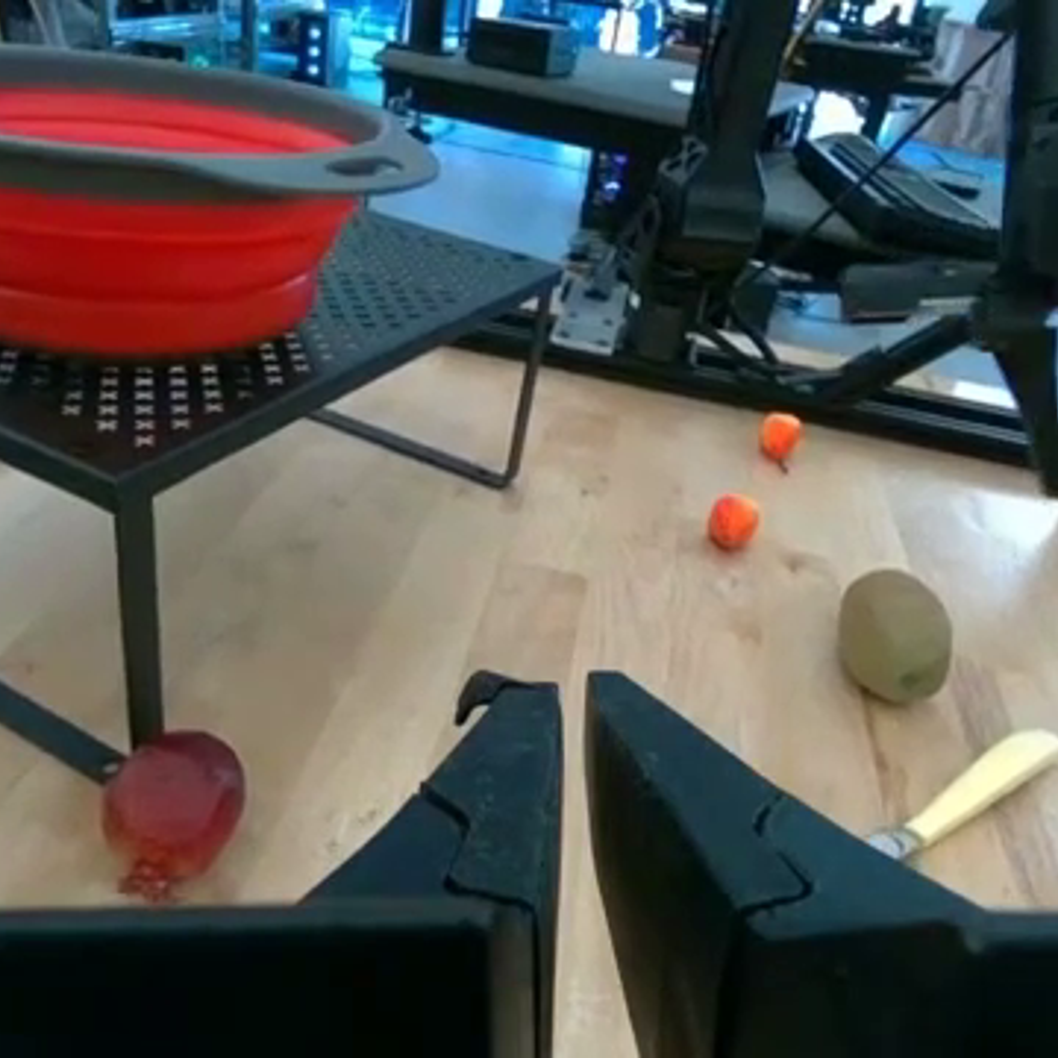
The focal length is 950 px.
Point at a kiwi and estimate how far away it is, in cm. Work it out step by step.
Location: (891, 627)
Endpoints: (894, 571), (894, 700)
Size in the image = 700 - 571 = 129 px
Actual size: about 6.5 cm
Depth = focal length * actual size / size in the image = 950 * 6.5 / 129 = 47.9 cm
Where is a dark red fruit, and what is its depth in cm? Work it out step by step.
Location: (180, 789)
Endpoints: (173, 733), (173, 889)
Size in the image = 889 - 733 = 156 px
Actual size: about 4.9 cm
Depth = focal length * actual size / size in the image = 950 * 4.9 / 156 = 29.8 cm
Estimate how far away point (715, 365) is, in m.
0.773
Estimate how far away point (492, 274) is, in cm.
49.5
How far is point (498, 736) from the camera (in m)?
0.087
